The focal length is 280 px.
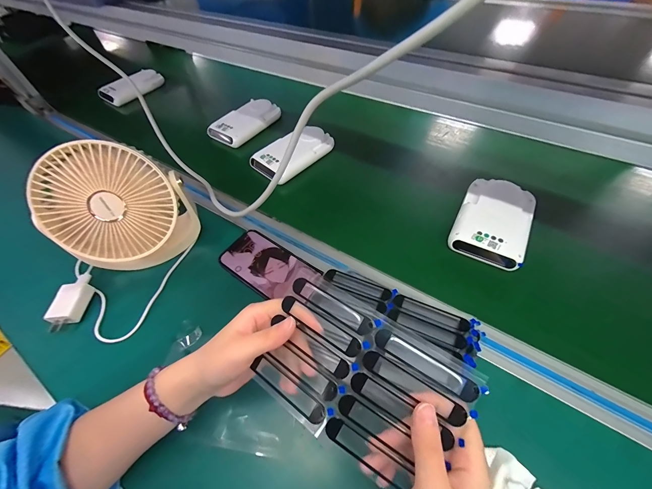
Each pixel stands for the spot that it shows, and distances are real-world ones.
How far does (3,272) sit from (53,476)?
1.495 m

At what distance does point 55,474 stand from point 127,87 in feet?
2.690

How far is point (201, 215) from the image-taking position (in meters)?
0.461

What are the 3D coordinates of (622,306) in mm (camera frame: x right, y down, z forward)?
(810, 171, 770)

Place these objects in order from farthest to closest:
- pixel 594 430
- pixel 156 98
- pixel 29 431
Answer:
pixel 156 98 > pixel 594 430 > pixel 29 431

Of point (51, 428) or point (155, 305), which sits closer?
point (51, 428)

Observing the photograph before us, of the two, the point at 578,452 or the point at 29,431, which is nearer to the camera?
the point at 29,431

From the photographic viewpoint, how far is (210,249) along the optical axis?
457mm

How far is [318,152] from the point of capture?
53.3cm

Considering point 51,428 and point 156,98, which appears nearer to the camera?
point 51,428

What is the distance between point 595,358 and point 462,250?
2.413ft

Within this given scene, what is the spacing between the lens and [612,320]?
780 millimetres

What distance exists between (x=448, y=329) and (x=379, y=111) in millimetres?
574

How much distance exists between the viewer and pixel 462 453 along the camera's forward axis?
19.2 cm

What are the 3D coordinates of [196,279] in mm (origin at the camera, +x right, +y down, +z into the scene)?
(-207, 55, 448)

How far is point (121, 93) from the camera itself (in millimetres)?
720

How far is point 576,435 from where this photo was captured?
0.338 metres

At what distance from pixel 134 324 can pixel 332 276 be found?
26.1cm

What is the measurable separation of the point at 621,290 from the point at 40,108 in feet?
5.275

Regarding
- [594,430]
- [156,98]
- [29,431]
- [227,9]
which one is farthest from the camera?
[156,98]

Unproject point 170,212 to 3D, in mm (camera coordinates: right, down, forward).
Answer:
(-203, -41, 366)

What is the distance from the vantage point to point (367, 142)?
26.38 inches

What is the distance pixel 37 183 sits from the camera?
313 mm
